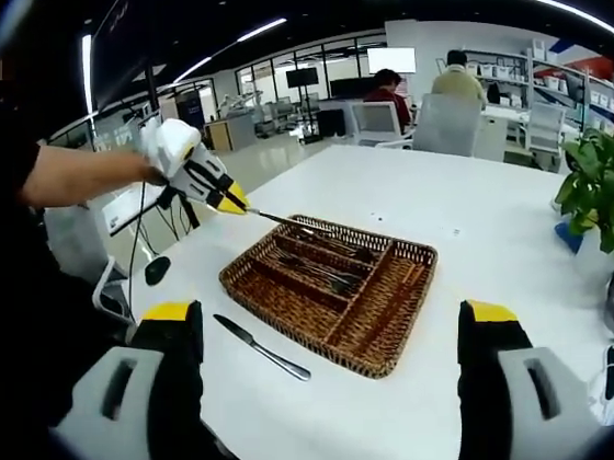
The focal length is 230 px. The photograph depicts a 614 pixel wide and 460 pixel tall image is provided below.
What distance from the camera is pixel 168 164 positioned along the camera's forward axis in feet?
0.840

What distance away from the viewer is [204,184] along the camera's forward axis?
32.8cm

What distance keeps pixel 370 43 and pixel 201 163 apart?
5737 mm

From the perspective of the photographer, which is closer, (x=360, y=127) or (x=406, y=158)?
(x=406, y=158)

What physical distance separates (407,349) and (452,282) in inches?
6.70

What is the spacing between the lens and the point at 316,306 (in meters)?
0.397

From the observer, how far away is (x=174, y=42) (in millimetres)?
3034

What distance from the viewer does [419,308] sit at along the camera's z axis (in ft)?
0.988

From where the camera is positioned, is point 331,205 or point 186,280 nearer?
point 186,280

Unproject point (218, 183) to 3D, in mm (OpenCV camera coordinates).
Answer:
(-140, -71, 342)

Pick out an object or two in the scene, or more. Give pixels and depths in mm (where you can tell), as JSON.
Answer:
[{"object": "utensil", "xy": [274, 220]}, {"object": "loose knife", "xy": [260, 346], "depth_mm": 350}, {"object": "white table", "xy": [488, 237], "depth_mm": 438}, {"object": "potted plant", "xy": [609, 192]}]

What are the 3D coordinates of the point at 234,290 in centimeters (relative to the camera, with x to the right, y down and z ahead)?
(-14.0, 11.8, 42.1)

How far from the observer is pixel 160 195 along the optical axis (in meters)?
0.313

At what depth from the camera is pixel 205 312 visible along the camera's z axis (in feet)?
1.395

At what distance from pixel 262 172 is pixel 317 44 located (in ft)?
13.410

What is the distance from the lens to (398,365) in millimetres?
278

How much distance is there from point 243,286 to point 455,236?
0.496m

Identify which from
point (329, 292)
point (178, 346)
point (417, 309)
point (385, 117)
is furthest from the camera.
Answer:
point (385, 117)
